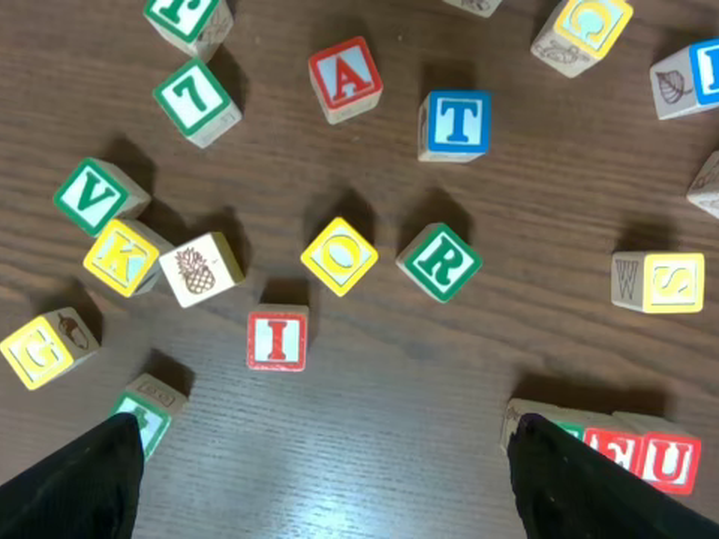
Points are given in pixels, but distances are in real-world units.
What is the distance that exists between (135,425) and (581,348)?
0.260 meters

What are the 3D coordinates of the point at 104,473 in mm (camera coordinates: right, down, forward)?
(-44, 35, 79)

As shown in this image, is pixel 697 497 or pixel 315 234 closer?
pixel 315 234

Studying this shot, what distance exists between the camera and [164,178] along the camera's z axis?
10.49 inches

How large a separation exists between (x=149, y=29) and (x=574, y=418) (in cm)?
31.5

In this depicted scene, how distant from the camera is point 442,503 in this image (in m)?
0.289

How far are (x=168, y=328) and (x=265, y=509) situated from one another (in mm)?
122

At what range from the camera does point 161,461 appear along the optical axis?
0.278 metres

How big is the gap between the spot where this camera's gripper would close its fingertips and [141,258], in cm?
18.2

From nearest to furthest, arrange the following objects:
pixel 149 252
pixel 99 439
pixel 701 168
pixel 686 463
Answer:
1. pixel 99 439
2. pixel 149 252
3. pixel 686 463
4. pixel 701 168

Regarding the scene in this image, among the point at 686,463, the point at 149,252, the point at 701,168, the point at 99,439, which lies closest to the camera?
the point at 99,439

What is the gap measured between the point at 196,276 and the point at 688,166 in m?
0.275

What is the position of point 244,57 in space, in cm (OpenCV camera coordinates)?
(-6.4, -11.8, 26.5)

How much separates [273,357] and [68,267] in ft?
0.437

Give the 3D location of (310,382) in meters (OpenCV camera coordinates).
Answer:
(-0.029, 0.065, 0.280)

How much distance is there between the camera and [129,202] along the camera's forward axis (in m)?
0.243

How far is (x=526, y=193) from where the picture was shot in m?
0.279

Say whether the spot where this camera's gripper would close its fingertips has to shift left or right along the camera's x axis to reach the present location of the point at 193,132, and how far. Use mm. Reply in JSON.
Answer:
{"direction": "left", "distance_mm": 74}

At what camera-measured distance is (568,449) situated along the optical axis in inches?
3.06

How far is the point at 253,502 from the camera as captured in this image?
0.928 feet

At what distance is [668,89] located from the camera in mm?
268

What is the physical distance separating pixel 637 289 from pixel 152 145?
0.272 metres

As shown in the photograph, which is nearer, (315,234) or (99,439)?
(99,439)

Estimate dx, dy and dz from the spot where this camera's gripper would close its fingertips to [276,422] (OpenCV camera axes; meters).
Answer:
(-0.040, 0.056, 0.185)

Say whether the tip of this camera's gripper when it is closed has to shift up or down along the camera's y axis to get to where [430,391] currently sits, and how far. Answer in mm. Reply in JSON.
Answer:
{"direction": "down", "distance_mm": 36}

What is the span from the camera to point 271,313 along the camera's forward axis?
0.245 m

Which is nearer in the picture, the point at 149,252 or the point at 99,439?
the point at 99,439
